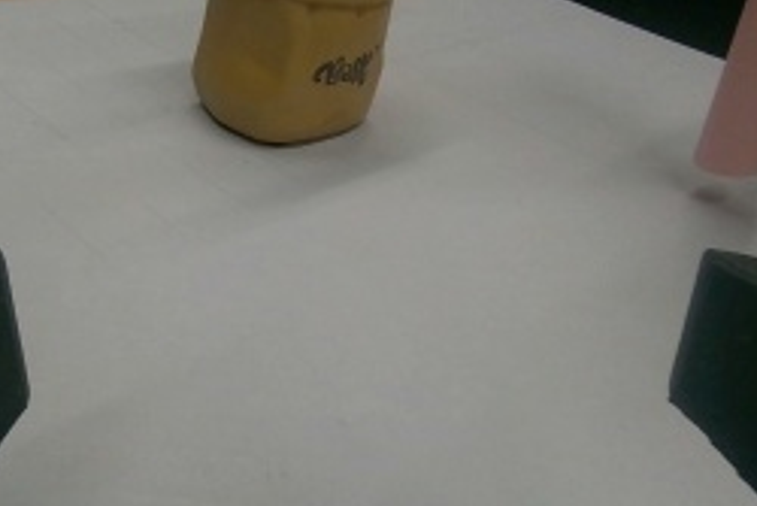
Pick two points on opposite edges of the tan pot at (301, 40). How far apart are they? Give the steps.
True size ≈ 7.8 cm
Edge pixels: (198, 46), (383, 46)
Size in the image = 383 - 198 = 185 px
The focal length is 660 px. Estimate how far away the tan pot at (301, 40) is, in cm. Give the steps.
Distance from the camera = focal length × true size / size in the image = 660 × 7.8 / 185 = 27.8 cm
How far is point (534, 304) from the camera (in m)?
0.229
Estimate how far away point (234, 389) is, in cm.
17.8
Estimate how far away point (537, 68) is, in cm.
42.3
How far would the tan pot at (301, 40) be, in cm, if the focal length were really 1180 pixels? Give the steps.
Distance from the camera = focal length × true size / size in the image = 1180 × 7.8 / 185 = 49.8 cm
